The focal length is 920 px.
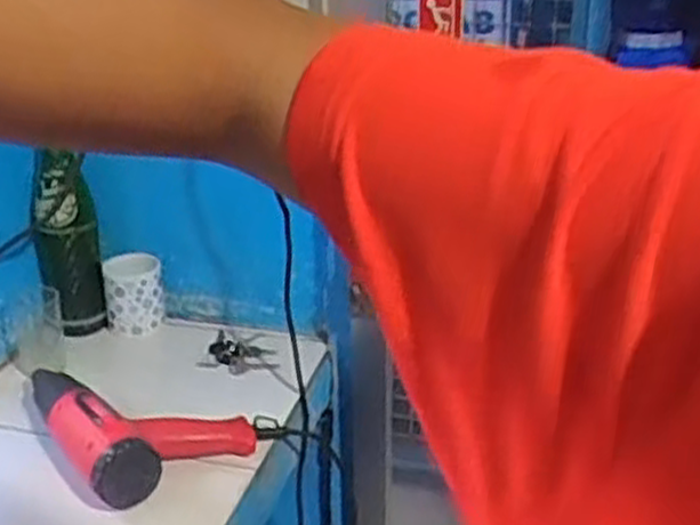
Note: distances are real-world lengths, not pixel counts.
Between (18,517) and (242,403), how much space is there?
0.420m

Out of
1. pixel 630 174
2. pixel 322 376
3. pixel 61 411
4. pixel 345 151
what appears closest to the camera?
pixel 630 174

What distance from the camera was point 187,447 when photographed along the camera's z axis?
102.5cm

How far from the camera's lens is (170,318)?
141.6 cm

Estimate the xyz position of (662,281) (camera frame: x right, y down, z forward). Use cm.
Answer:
(8.1, 0.5, 24.3)

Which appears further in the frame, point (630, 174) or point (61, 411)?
point (61, 411)

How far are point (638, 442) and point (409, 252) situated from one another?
82 millimetres

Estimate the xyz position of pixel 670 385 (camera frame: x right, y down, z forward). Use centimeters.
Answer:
(8.5, 3.3, 24.8)

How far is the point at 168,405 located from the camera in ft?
4.206

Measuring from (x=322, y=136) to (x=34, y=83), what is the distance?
0.086 meters

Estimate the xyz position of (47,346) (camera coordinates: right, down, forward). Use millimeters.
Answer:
(-419, 116, 1253)

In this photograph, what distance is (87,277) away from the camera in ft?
4.259

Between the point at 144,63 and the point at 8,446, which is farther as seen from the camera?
the point at 8,446

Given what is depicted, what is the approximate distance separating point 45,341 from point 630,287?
1.127 meters

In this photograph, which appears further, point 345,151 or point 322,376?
point 322,376

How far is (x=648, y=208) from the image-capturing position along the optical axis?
246 millimetres

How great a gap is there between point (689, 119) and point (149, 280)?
1.157 metres

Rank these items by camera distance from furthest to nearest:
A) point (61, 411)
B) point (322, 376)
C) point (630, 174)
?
point (322, 376)
point (61, 411)
point (630, 174)

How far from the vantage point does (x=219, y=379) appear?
1255mm

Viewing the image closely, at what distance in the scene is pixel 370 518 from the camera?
1.490 meters

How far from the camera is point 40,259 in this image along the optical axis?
1.280m

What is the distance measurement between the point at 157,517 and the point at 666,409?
2.532 feet

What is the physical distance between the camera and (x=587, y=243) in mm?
254
